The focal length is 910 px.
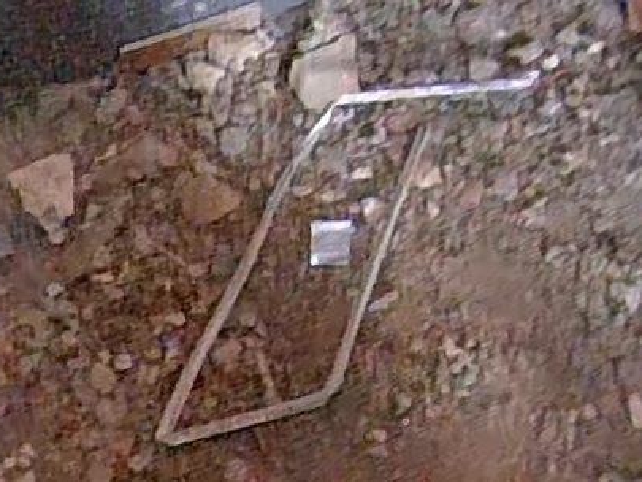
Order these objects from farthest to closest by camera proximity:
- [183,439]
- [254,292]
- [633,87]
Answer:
[633,87]
[254,292]
[183,439]

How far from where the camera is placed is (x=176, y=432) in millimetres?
739

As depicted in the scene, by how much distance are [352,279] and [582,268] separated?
0.211 meters

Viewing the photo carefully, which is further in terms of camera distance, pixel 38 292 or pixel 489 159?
pixel 489 159

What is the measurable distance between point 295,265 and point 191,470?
20.9cm

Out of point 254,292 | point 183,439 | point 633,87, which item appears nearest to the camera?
point 183,439

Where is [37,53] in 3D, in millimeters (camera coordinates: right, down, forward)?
(-276, -183, 889)

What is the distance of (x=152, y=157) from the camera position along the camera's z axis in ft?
2.918

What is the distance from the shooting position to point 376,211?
857 mm

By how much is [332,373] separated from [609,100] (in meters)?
0.412

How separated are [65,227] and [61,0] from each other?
0.234 m

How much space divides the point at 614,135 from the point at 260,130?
0.351m

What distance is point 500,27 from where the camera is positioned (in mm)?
999

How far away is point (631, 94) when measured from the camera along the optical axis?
92.1cm

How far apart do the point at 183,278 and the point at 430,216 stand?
23.8 centimetres

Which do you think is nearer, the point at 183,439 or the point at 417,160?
the point at 183,439

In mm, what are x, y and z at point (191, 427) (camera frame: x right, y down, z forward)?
(-106, 151, 741)

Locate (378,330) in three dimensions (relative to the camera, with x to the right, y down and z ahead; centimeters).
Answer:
(4.9, 7.8, 78.8)

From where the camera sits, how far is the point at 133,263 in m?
0.825

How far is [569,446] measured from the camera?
73.3cm

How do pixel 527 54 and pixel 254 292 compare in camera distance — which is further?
pixel 527 54

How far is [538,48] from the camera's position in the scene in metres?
0.974

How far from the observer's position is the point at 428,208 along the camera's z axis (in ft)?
2.839
